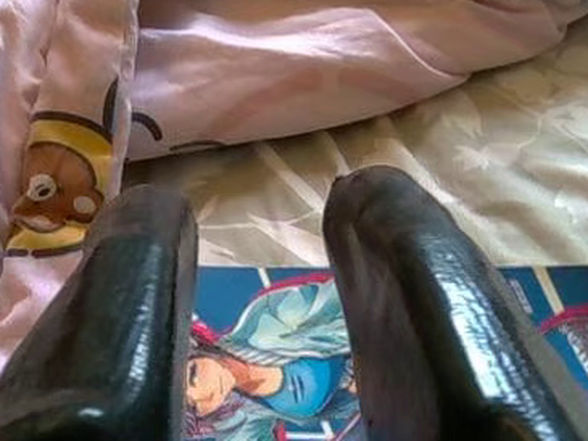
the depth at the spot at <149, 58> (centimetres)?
31.0

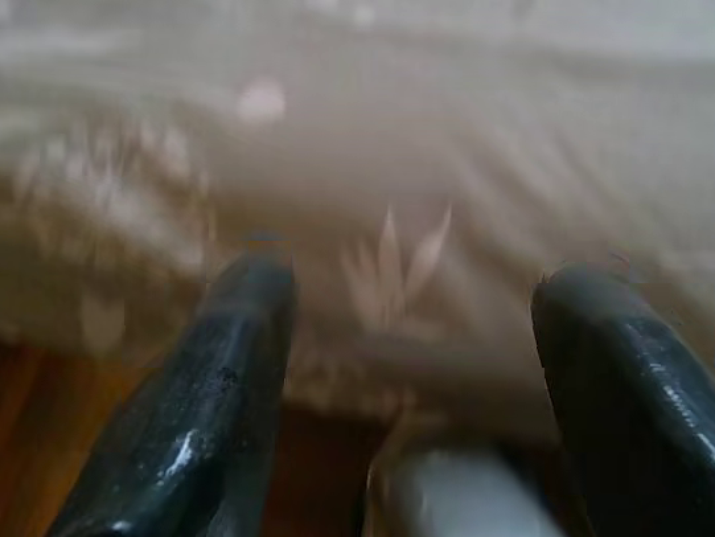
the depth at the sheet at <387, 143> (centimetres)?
22.9

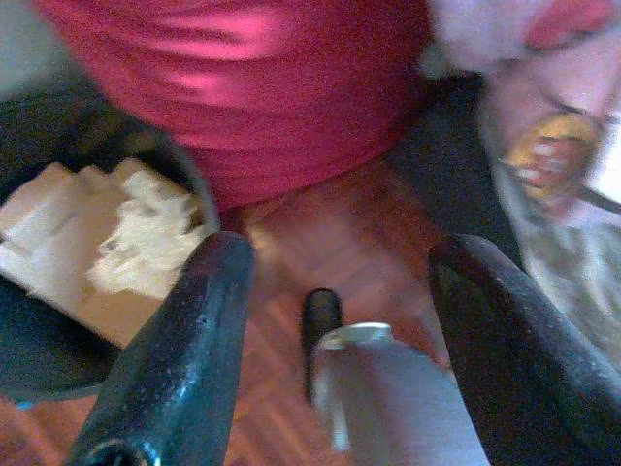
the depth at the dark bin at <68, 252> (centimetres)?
50.2

